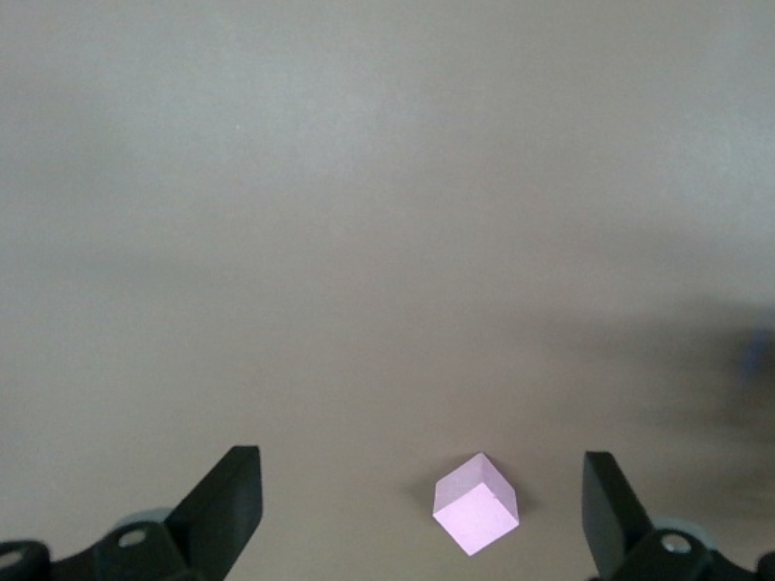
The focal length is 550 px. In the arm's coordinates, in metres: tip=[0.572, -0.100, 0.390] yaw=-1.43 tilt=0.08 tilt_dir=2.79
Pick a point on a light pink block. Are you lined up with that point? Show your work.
Light pink block: pixel (475, 508)
Going straight down, the gripper lands at: (461, 273)
Error right in the image: about 0.011 m
Error up in the image: about -0.227 m
Image right, in the arm's axes = (cos(yaw), sin(yaw)) = (cos(-1.43), sin(-1.43)) = (0.140, -0.990)
Image up, in the arm's axes = (-sin(yaw), cos(yaw)) = (0.990, 0.140)
Move = error right * image right + error up * image up = 0.011 * (0.140, -0.990) + (-0.227) * (0.990, 0.140) = (-0.223, -0.043) m
Target = tip + move = (0.572, -0.100) + (-0.223, -0.043) = (0.349, -0.143) m
Distance to move = sqrt((-0.223)^2 + (-0.043)^2) = 0.227 m
Lined up (within 0.02 m)? 0.227 >= 0.02, so no
